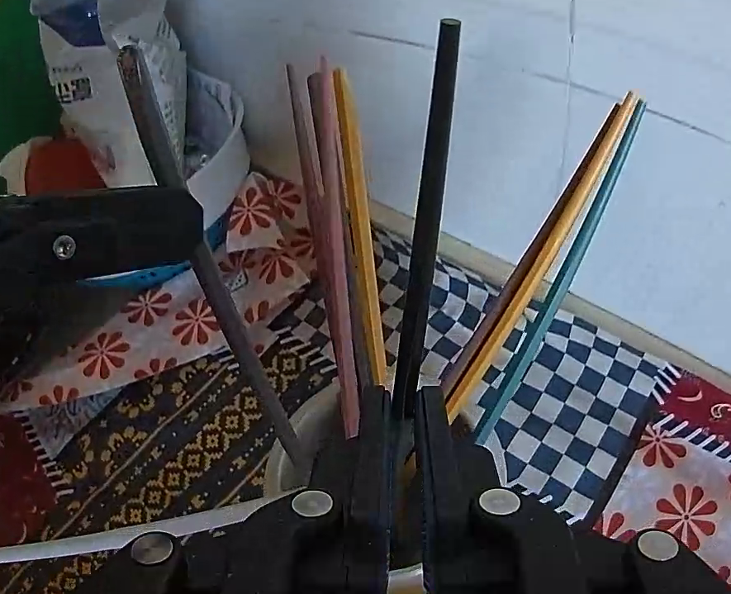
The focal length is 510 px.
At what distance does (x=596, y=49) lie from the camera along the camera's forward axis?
0.557ft

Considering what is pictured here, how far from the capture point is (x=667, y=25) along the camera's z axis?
141mm

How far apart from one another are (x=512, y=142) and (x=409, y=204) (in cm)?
10.5

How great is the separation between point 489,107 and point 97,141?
9.15 inches

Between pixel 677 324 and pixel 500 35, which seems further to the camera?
pixel 677 324

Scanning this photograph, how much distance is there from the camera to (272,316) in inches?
13.99

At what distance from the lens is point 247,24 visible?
0.309 metres

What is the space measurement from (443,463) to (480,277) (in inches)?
8.67

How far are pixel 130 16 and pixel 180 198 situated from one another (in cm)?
19.0

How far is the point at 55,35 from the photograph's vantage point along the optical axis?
0.746ft

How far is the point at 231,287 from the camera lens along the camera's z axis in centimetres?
36.0

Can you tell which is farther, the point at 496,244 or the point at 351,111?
the point at 496,244

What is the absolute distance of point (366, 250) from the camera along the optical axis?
187mm

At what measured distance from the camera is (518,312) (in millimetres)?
163

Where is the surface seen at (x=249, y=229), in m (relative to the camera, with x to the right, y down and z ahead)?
(-0.078, -0.045, 0.334)

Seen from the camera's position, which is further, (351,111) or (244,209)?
(244,209)

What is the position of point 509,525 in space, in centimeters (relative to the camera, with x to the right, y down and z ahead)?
(2.2, 3.6, 7.2)

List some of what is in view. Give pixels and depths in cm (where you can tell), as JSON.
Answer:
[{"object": "black chopstick", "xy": [431, 195], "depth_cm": 13.7}, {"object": "utensil", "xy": [205, 263], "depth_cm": 12.6}, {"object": "white cup", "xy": [289, 451]}, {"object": "white stick", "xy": [78, 546], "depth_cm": 26.4}]
